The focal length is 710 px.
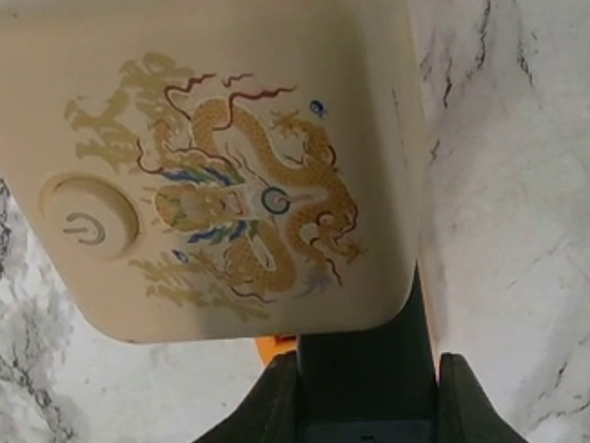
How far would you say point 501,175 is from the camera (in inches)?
7.82

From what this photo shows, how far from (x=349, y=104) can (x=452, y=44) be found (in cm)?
9.8

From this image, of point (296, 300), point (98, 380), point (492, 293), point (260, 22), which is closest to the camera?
point (260, 22)

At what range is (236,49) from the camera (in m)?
0.091

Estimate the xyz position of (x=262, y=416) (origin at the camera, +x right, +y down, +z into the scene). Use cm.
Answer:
(-0.5, 2.9, 10.7)

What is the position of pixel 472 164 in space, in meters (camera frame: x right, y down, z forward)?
(0.050, -0.016, 0.198)

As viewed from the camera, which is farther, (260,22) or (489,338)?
(489,338)

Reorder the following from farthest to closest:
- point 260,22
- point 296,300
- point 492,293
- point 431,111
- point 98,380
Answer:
point 98,380 → point 492,293 → point 431,111 → point 296,300 → point 260,22

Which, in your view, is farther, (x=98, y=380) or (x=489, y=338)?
(x=98, y=380)

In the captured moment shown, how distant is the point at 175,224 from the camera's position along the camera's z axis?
10.7cm

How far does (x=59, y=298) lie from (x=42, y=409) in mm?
59

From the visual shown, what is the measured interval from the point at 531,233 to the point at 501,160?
0.027m

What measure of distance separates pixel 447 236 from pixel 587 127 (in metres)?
0.052

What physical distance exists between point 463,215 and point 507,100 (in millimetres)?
38

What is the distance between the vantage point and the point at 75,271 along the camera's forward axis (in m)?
0.116

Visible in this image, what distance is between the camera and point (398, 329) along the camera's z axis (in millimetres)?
136

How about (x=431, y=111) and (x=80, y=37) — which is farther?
(x=431, y=111)

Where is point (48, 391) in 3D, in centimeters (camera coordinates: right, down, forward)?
(-9.0, 6.3, 27.3)

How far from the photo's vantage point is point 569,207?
0.202 metres

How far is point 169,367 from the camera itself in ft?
0.849

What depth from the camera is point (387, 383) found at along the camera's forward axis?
0.422 feet

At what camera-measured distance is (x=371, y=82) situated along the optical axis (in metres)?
0.094

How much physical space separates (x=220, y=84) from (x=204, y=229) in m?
0.023
